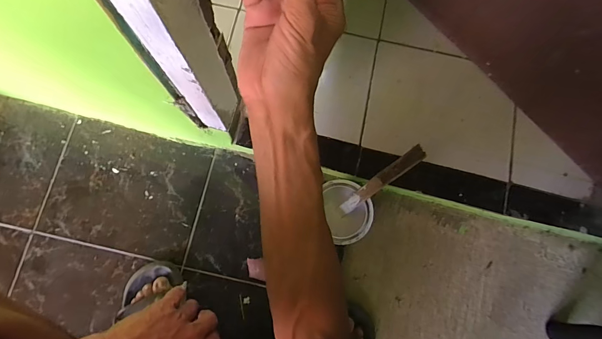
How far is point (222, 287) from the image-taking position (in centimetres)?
63.2

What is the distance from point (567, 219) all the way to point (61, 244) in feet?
3.236

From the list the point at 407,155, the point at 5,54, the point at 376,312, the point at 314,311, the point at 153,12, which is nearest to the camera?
the point at 153,12

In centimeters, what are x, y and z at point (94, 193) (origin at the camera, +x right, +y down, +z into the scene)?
(-41.2, 4.7, 65.6)

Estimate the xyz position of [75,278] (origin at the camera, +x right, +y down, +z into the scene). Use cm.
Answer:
(-42.9, 20.8, 62.8)

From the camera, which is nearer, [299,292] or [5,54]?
[299,292]

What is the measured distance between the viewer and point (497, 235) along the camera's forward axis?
670mm

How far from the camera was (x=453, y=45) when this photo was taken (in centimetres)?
74.2

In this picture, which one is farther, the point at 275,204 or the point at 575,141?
the point at 575,141

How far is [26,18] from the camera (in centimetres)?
91.1

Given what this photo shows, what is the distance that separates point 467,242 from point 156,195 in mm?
628

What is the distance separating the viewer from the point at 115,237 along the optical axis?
641 millimetres

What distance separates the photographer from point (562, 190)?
2.214ft

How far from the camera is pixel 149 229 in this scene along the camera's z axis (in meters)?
0.645

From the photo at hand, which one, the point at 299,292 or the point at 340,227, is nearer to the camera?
the point at 299,292

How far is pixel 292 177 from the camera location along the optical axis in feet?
0.903

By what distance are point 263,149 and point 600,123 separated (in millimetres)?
616

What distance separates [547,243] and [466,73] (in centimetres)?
38.6

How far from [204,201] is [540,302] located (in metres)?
0.685

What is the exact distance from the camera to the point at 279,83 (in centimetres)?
23.9

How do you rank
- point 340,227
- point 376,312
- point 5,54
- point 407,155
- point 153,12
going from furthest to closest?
point 5,54, point 376,312, point 340,227, point 407,155, point 153,12

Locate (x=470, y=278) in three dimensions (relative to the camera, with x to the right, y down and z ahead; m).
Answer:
(0.332, 0.214, 0.648)

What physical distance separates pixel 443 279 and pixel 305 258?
0.470 meters
